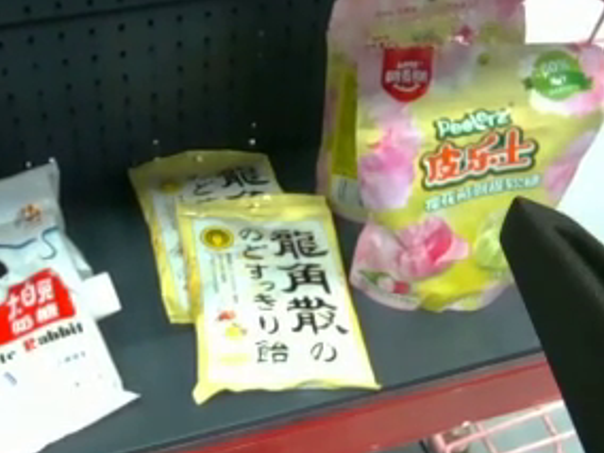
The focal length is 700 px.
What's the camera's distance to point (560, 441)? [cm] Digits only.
97
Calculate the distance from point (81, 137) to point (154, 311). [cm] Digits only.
18
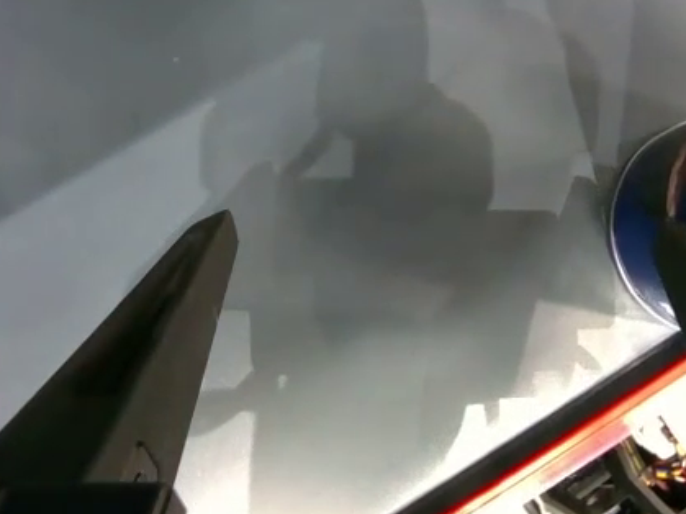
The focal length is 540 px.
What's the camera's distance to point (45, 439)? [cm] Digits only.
8
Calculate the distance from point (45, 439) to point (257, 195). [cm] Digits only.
10
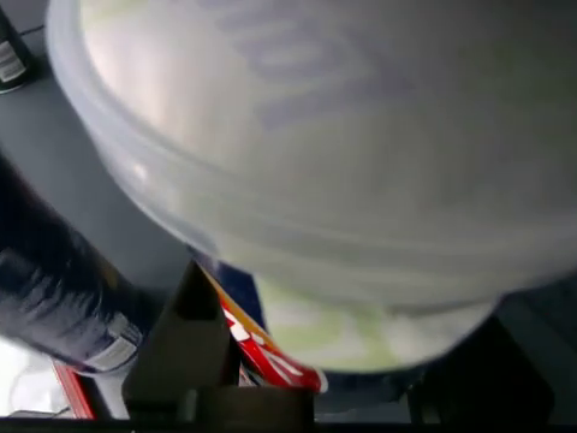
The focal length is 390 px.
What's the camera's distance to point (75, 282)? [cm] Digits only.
18
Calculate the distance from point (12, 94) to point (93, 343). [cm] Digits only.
32
